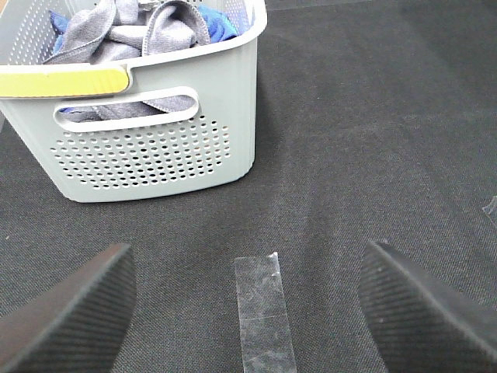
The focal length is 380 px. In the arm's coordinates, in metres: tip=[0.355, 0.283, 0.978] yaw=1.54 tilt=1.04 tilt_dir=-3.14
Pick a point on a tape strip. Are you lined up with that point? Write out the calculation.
Tape strip: pixel (265, 311)
Where the gripper would land if it went straight down: below the picture
Offset right in the picture ≈ 0.012 m
Offset up in the picture ≈ 0.070 m
Picture right, in the arm's axes = (cos(yaw), sin(yaw)) = (cos(1.54), sin(1.54)) = (0.031, 1.000)
Picture up, in the arm's axes = (-sin(yaw), cos(yaw)) = (-1.000, 0.031)
Move = offset right · picture right + offset up · picture up = 0.012 · (0.031, 1.000) + 0.070 · (-1.000, 0.031) = (-0.070, 0.014) m
Goal = tip + move = (0.355, 0.283) + (-0.070, 0.014) = (0.285, 0.297) m
Length of the move = √((-0.070)² + 0.014²) = 0.071 m
Lined up (within 0.02 m)? 0.071 ≥ 0.02, so no
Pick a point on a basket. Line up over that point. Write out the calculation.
Basket: pixel (140, 155)
Where the gripper would land if it went straight down: below the picture
Offset right in the picture ≈ -0.108 m
Offset up in the picture ≈ 0.196 m
Picture right, in the arm's axes = (cos(yaw), sin(yaw)) = (cos(1.54), sin(1.54)) = (0.031, 1.000)
Picture up, in the arm's axes = (-sin(yaw), cos(yaw)) = (-1.000, 0.031)
Move = offset right · picture right + offset up · picture up = -0.108 · (0.031, 1.000) + 0.196 · (-1.000, 0.031) = (-0.199, -0.102) m
Goal = tip + move = (0.355, 0.283) + (-0.199, -0.102) = (0.156, 0.181) m
Length of the move = √((-0.199)² + (-0.102)²) = 0.224 m
Lined up to begin with (within 0.02 m)? 0.224 ≥ 0.02, so no
